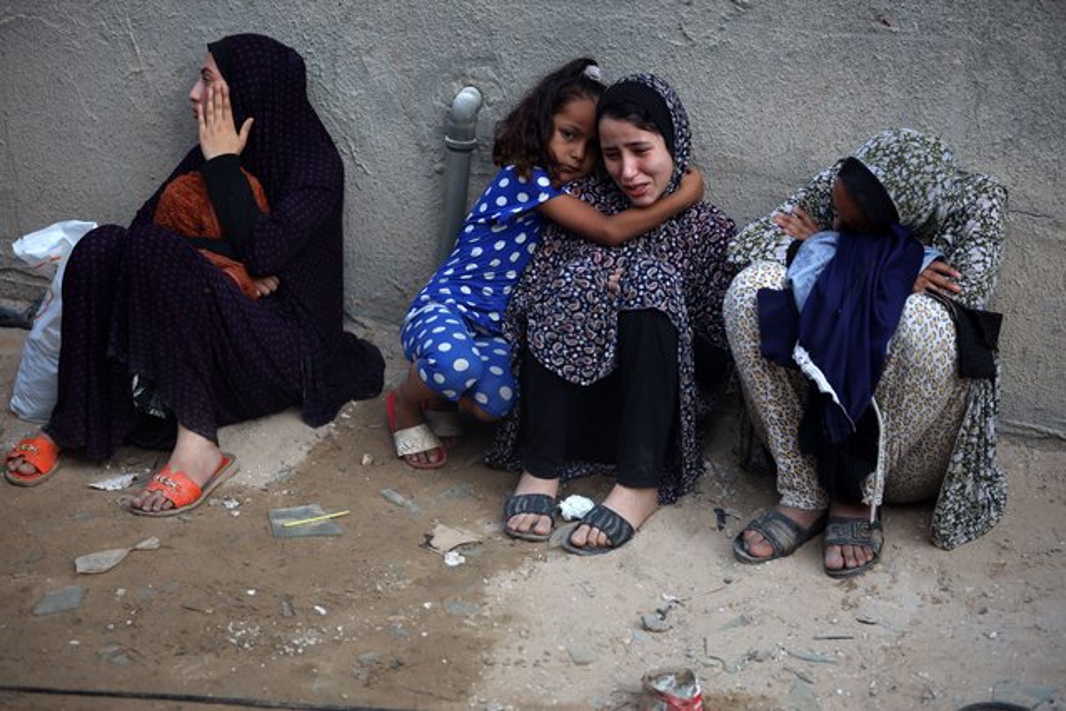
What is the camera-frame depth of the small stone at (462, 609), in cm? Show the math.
Edges: (445, 606), (479, 610)
Real size across the view ≈ 9.2 cm
Size in pixels = √((479 - 445)² + (610 - 606)²) = 34 px
Focal length ≈ 1240 px
Distance from the camera = focal length · real size / size in pixels = 1240 · 9.2 / 34 = 335.5 cm
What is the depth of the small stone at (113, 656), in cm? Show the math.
Edges: (99, 655), (129, 655)
Real size across the view ≈ 7.2 cm
Size in pixels = 129 - 99 = 30 px
Distance from the camera = focal length · real size / size in pixels = 1240 · 7.2 / 30 = 297.6 cm
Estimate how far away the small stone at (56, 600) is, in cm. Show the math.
Edges: (34, 607), (83, 596)
Real size across the view ≈ 13.3 cm
Size in pixels = √((83 - 34)² + (607 - 596)²) = 50 px
Distance from the camera = focal length · real size / size in pixels = 1240 · 13.3 / 50 = 329.8 cm
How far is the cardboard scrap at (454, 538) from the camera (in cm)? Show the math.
Edges: (428, 532), (479, 542)
Real size across the view ≈ 15.0 cm
Size in pixels = √((479 - 428)² + (542 - 532)²) = 52 px
Distance from the camera = focal length · real size / size in pixels = 1240 · 15.0 / 52 = 357.7 cm
